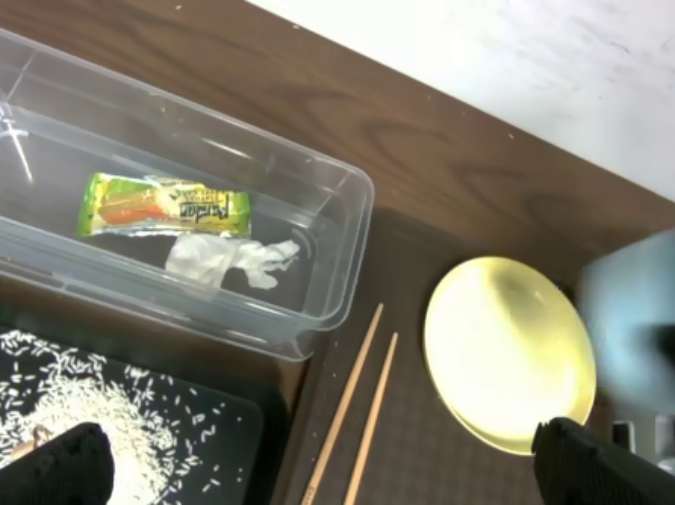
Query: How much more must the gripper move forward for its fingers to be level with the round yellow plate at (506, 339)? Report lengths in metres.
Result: 0.332 m
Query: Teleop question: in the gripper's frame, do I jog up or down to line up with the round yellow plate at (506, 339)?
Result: Down
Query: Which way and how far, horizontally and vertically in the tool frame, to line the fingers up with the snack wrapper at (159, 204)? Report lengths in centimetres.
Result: Left by 13.4 cm / down by 5.8 cm
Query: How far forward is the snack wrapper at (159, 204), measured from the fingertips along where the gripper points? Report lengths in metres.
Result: 0.322 m
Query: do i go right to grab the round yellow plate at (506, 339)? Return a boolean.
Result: True
